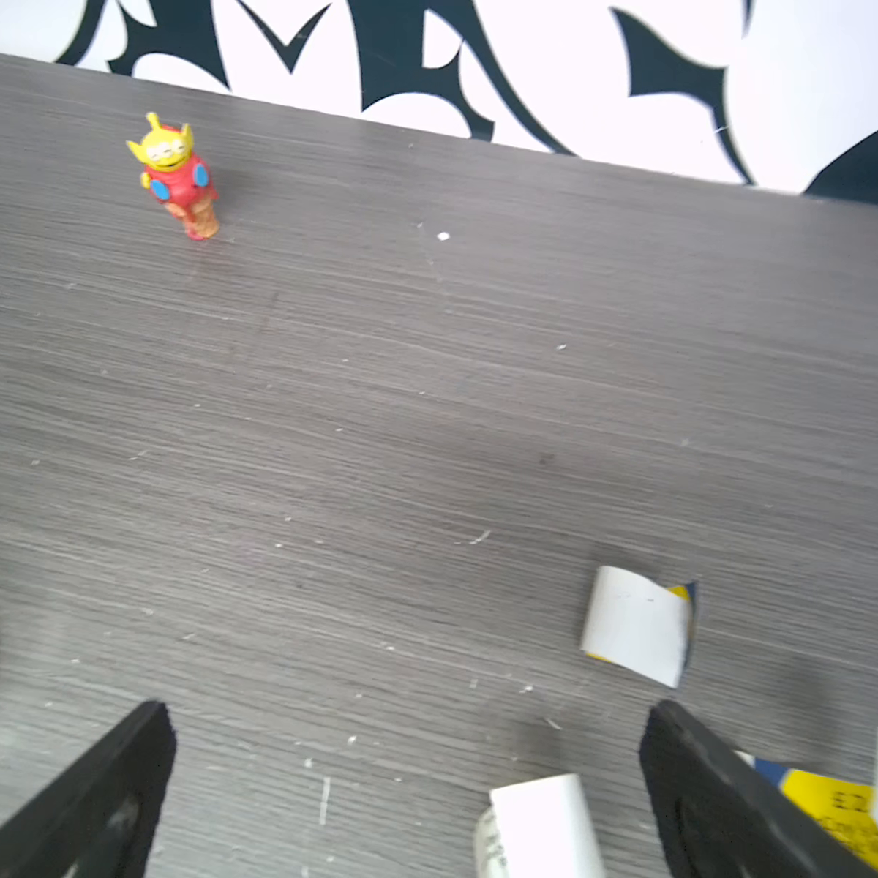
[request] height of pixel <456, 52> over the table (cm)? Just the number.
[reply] 4.7
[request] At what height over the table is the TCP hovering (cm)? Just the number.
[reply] 15.2
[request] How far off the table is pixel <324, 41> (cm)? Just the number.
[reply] 4.1
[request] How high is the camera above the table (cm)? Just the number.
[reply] 26.0
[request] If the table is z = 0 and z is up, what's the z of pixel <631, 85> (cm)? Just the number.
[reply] 4.2
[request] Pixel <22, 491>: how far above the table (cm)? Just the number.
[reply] 0.0
